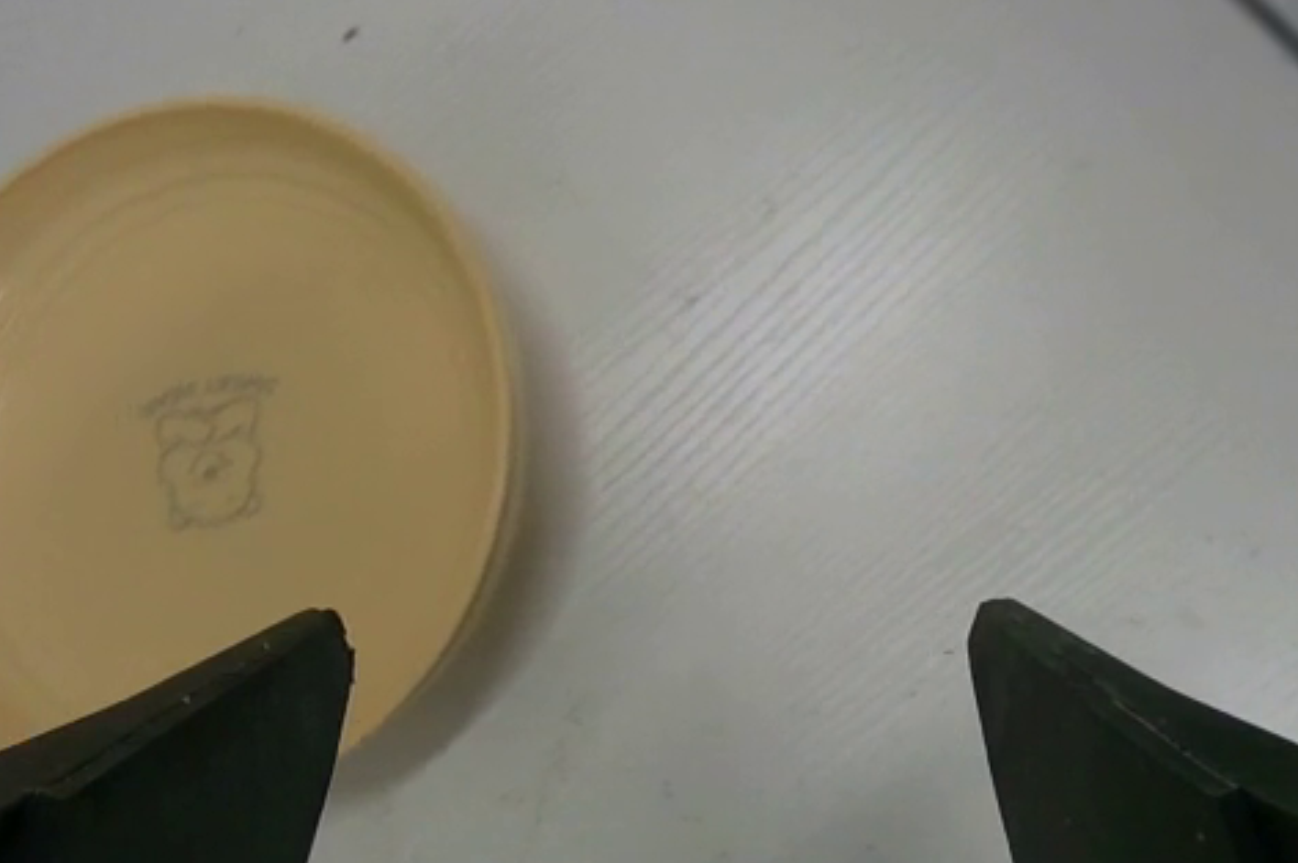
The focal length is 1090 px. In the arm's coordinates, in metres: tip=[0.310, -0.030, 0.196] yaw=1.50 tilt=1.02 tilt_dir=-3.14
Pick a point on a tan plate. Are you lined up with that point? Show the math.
Tan plate: at (199, 397)
Going straight down, the gripper lands at: (752, 634)
Error right in the picture ≈ -0.157 m
Error up in the picture ≈ 0.069 m
Picture right, in the arm's axes = (cos(yaw), sin(yaw)) = (cos(1.50), sin(1.50)) = (0.071, 0.997)
Picture up, in the arm's axes = (-sin(yaw), cos(yaw)) = (-0.997, 0.071)
Move = error right · picture right + error up · picture up = -0.157 · (0.071, 0.997) + 0.069 · (-0.997, 0.071) = (-0.080, -0.152) m
Target = tip + move = (0.310, -0.030) + (-0.080, -0.152) = (0.230, -0.182) m
Distance to move = √((-0.080)² + (-0.152)²) = 0.172 m
Lined up (within 0.02 m)? 0.172 ≥ 0.02, so no
